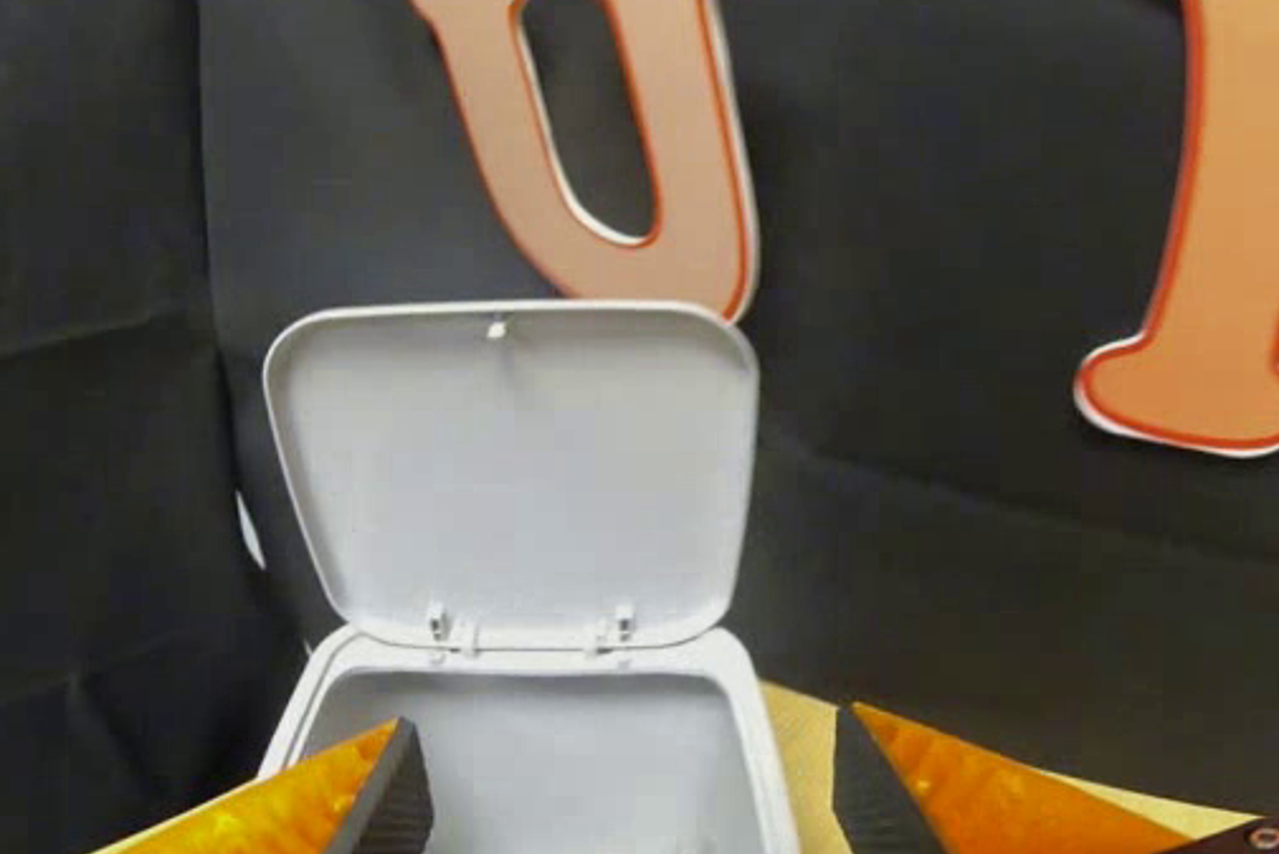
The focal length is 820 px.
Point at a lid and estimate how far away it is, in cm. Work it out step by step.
Location: (510, 434)
Opposite edges: (284, 475), (748, 475)
Apparent span = 748 - 284 = 464 px
True span ~ 21.5 cm
Depth = focal length * true span / apparent span = 820 * 21.5 / 464 = 38.0 cm
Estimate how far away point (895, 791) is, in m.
0.111
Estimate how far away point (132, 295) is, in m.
0.742
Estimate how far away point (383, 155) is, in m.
0.620
